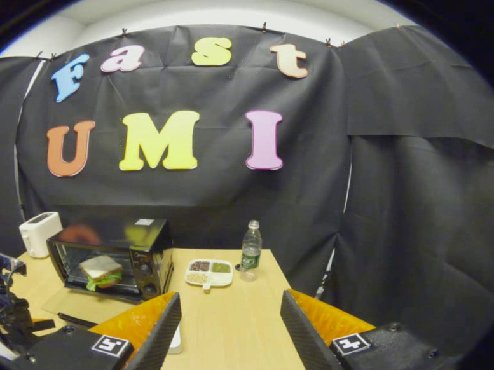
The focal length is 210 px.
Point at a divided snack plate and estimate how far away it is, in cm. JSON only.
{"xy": [208, 273], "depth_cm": 66.4}
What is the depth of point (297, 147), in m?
0.789
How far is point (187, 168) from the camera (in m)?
0.817
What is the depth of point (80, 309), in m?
0.406
